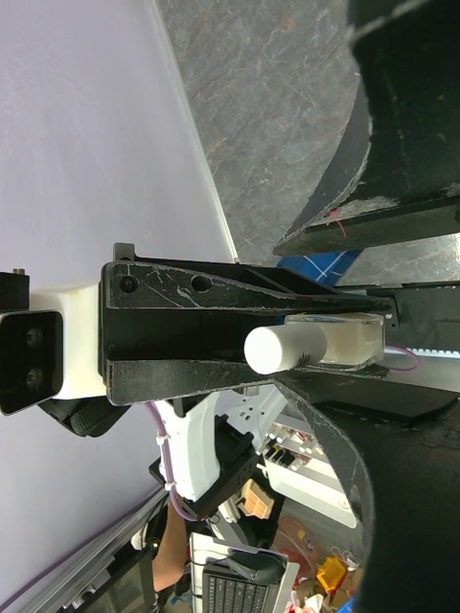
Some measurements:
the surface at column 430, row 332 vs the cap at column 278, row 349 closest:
the cap at column 278, row 349
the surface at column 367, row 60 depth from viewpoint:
4 cm
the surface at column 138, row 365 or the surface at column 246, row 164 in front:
the surface at column 138, row 365
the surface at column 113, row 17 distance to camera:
73 cm
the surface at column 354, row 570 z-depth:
247 cm
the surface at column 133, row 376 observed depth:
17 cm
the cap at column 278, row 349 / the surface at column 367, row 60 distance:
9 cm
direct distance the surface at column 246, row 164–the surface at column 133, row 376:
66 cm
